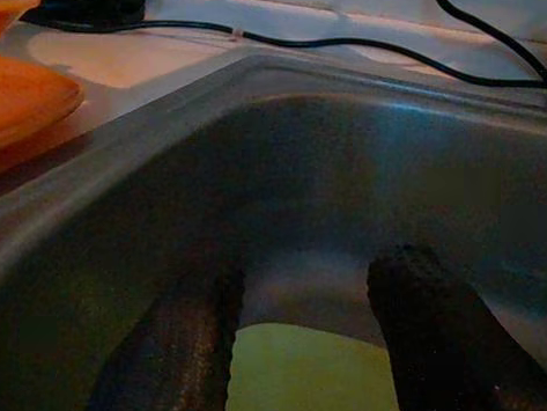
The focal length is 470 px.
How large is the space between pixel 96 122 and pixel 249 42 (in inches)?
8.79

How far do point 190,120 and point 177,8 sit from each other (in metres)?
0.236

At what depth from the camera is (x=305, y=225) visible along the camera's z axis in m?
0.375

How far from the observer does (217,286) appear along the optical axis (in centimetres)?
8.2

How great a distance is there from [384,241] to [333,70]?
0.146 meters

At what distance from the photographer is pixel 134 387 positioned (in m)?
0.062

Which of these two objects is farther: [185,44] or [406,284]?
[185,44]

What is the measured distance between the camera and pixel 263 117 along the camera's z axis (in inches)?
12.59

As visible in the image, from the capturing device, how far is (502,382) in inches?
2.39

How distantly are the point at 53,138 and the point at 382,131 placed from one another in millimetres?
227

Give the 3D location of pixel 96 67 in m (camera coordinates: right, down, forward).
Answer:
(-0.128, -0.100, 0.339)

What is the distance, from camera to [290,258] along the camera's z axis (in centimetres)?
37.9

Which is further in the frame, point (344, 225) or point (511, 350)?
point (344, 225)

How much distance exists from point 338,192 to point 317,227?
34mm

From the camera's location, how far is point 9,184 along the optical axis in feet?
0.598

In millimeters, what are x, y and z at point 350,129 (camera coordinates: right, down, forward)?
(59, -57, 350)

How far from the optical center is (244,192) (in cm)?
31.9

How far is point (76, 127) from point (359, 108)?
0.199m

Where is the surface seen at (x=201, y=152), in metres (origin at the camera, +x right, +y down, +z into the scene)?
(-0.042, -0.031, 0.271)

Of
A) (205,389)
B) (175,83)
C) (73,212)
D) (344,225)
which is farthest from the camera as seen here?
(344,225)

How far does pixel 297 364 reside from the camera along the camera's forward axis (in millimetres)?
321

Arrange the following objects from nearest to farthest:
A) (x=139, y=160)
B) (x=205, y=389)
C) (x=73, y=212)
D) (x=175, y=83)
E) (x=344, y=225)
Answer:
(x=205, y=389)
(x=73, y=212)
(x=139, y=160)
(x=175, y=83)
(x=344, y=225)

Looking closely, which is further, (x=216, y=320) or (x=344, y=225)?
(x=344, y=225)
